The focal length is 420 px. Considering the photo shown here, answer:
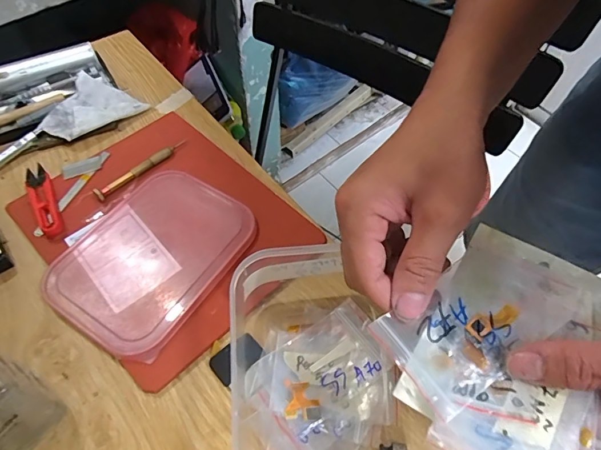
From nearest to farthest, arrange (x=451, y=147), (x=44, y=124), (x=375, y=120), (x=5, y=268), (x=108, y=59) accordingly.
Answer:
(x=451, y=147)
(x=5, y=268)
(x=44, y=124)
(x=108, y=59)
(x=375, y=120)

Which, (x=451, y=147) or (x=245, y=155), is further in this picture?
(x=245, y=155)

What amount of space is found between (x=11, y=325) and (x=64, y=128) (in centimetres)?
22.0

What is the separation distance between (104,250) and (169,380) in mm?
135

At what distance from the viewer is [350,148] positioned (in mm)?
1401

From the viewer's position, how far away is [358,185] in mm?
231

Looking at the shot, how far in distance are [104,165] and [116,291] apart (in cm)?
15.2

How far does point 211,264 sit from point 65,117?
25.5 cm

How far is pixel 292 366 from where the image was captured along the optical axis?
319 millimetres

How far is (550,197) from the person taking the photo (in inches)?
20.36

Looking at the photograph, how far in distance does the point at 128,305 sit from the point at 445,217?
0.265m

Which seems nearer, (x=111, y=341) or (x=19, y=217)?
(x=111, y=341)

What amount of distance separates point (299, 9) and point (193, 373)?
507 mm

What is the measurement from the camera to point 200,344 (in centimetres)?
33.8

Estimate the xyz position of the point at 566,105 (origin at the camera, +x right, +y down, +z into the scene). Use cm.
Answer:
(32.1, -14.5, 50.7)

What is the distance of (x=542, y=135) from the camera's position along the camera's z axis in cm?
54.3

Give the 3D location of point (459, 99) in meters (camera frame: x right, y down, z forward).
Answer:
(0.089, -0.071, 0.235)

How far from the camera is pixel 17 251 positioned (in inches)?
15.08

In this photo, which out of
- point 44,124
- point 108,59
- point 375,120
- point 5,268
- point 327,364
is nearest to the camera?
point 327,364

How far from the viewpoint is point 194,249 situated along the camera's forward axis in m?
0.382

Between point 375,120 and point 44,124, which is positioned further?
point 375,120

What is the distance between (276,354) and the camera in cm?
32.2

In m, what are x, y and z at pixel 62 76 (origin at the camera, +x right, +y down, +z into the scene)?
(-0.286, -0.179, 0.504)
